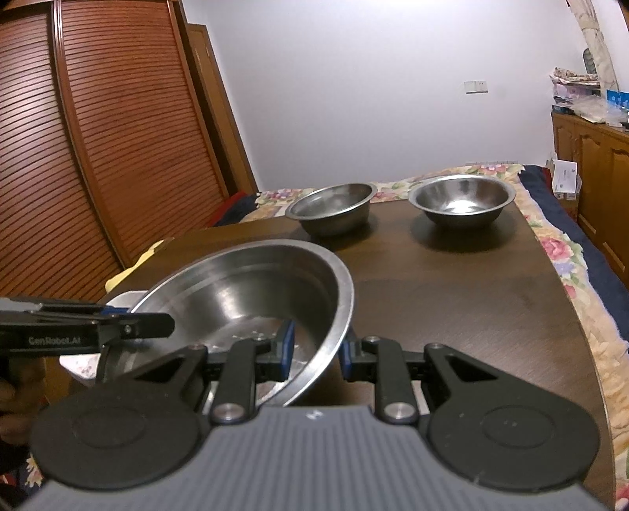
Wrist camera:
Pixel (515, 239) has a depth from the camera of 25 centimetres.
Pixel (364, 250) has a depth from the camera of 33 centimetres.
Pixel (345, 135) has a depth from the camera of 206 centimetres.
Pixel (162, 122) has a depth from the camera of 106 centimetres.
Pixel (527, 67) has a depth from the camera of 127 centimetres.
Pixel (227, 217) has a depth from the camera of 134 centimetres.
